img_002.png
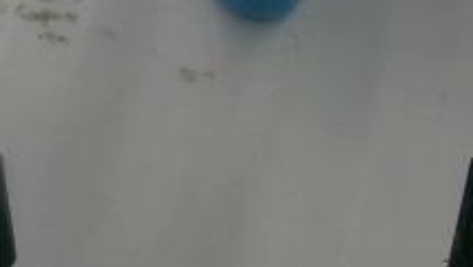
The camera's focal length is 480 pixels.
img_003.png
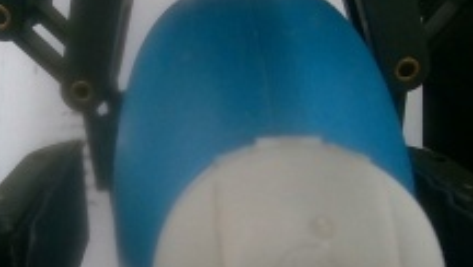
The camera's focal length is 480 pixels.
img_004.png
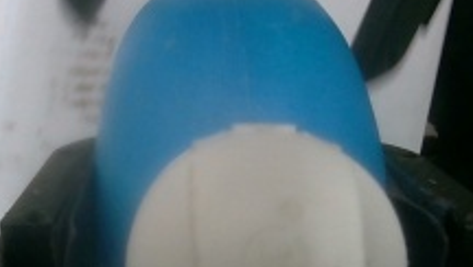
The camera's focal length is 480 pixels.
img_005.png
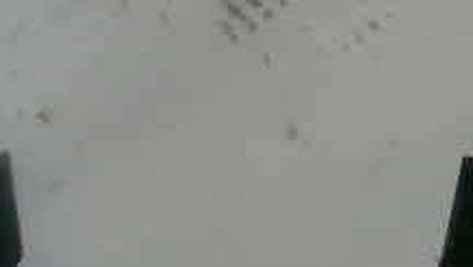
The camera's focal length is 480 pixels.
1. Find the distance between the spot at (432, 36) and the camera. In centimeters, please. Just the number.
28.6
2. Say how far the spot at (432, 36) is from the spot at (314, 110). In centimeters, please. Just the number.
7.8
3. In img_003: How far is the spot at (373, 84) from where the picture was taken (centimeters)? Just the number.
8.3
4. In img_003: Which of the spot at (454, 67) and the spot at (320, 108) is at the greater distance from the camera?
spot at (454, 67)
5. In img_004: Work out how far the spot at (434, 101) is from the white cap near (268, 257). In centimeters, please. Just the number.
49.1
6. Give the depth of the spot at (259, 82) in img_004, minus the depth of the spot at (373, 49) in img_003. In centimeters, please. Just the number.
-3.4
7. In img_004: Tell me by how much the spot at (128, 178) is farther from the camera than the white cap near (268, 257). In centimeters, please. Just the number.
2.4
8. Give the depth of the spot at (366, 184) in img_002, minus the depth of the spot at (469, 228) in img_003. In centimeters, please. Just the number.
15.6
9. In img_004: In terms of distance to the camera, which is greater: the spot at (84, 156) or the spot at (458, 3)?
spot at (458, 3)
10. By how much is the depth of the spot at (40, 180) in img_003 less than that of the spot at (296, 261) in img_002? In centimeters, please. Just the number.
13.9
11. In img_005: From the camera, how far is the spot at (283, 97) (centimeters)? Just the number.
27.9
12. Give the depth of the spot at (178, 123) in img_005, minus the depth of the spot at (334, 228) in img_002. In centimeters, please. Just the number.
4.8
